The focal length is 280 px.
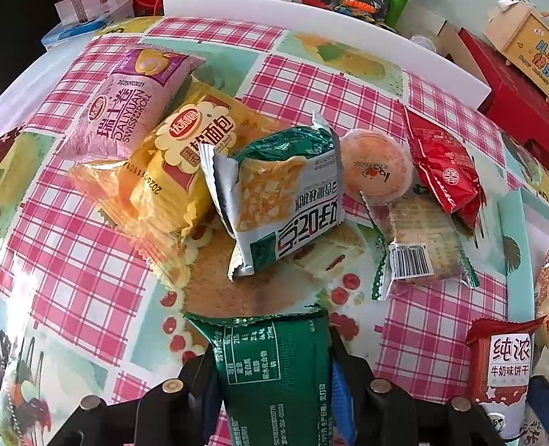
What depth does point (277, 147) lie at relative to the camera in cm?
11.1

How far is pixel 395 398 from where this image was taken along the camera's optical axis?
2.50 inches

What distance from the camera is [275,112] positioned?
0.18 meters

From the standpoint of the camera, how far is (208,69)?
19.3 centimetres

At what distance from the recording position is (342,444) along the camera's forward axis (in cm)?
10.3

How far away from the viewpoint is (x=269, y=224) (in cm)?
11.3

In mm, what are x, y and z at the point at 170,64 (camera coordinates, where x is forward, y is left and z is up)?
(155, 67, 108)

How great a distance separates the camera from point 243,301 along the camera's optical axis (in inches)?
5.17

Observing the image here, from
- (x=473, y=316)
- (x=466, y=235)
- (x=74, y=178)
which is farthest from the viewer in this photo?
(x=466, y=235)

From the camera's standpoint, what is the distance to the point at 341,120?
0.19 meters

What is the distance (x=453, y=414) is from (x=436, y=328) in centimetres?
9.7

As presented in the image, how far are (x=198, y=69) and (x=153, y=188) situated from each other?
0.14m

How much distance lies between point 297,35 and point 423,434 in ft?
0.97

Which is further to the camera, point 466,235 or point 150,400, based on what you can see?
point 466,235

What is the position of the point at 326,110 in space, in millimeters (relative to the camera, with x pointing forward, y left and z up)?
(192, -38, 84)

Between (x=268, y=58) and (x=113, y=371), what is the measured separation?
0.794 ft

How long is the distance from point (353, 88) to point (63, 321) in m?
0.26

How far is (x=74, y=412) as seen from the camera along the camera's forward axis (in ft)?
0.17

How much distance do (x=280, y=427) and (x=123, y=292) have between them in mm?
100

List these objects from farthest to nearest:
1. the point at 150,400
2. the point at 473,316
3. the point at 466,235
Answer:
1. the point at 466,235
2. the point at 473,316
3. the point at 150,400

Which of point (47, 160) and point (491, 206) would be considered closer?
point (47, 160)

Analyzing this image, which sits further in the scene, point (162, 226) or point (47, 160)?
point (47, 160)

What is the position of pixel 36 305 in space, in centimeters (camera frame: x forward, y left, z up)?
(11.3, 14.0, -4.2)
